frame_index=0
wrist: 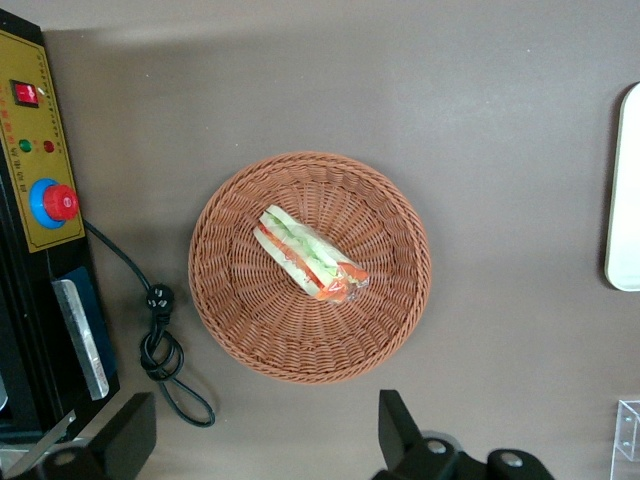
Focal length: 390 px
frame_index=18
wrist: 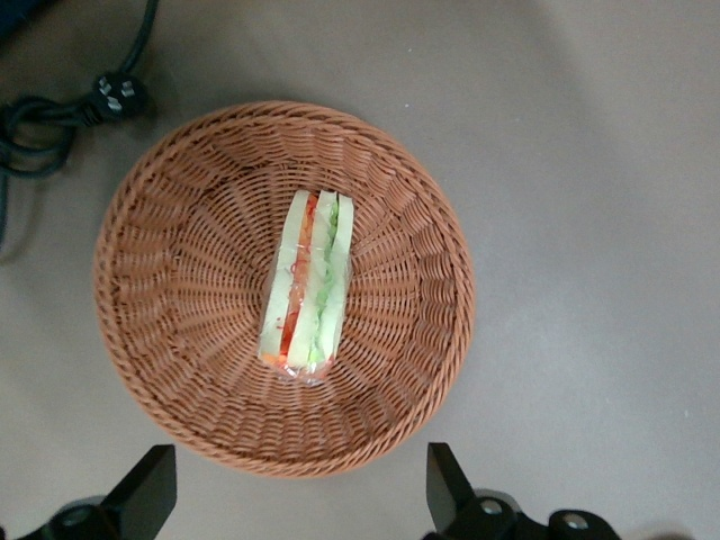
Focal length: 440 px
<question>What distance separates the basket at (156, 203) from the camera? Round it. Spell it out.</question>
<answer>thirty-four centimetres</answer>
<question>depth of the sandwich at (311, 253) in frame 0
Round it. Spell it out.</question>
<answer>forty-two centimetres</answer>
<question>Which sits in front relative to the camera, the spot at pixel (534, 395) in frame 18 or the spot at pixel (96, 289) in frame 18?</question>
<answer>the spot at pixel (96, 289) in frame 18</answer>
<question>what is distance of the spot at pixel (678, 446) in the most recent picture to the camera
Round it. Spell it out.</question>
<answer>forty centimetres</answer>
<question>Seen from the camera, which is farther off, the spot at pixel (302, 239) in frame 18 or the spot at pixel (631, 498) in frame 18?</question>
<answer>the spot at pixel (631, 498) in frame 18</answer>
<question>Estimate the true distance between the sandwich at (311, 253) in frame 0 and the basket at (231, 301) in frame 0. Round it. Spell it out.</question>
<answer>seventeen centimetres</answer>
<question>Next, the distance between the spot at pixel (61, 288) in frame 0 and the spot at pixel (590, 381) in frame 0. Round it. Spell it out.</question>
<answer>seventy-one centimetres</answer>
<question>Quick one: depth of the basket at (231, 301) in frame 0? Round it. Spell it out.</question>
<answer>fifty-two centimetres</answer>
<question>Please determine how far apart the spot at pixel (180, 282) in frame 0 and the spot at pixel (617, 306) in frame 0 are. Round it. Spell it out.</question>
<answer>sixty-one centimetres</answer>
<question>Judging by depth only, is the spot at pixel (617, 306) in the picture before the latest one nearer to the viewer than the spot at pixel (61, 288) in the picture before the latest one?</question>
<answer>no</answer>
